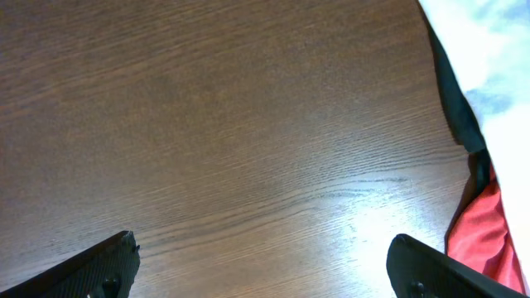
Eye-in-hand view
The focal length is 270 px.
Give the two-axis move, ignoring depth, that centers the gripper on the white cloth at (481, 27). 182 millimetres to the right and 70 millimetres up.
How far ahead of the fingertips, along the approach axis, is the white cloth? 174 millimetres.
